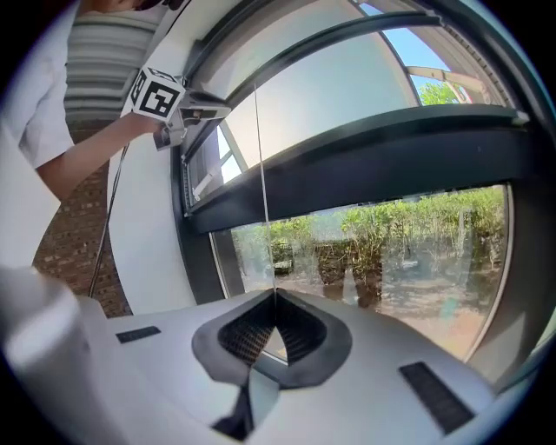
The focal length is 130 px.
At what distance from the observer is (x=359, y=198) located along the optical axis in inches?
5.66

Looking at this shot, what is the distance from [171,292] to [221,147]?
71.5 cm

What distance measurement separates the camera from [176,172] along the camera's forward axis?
42.6cm

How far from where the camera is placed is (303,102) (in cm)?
39.6

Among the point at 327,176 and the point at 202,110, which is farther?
the point at 202,110

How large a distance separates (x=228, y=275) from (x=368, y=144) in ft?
2.107

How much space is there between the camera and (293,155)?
0.169 meters

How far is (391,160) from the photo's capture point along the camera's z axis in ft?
0.360

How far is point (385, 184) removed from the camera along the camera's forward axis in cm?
12.2

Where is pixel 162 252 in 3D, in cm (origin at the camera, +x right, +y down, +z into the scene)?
(-42.2, 10.2, 38.9)

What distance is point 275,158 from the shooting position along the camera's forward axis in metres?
0.186

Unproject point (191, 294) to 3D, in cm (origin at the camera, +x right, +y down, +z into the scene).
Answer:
(-35.2, 28.8, 45.2)

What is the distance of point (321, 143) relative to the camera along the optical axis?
14.5 cm

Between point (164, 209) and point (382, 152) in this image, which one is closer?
point (382, 152)

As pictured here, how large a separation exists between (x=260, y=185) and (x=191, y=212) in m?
0.312

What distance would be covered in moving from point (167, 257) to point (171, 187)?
27.4cm

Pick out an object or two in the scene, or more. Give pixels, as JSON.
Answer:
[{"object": "thin cord", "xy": [260, 156]}]
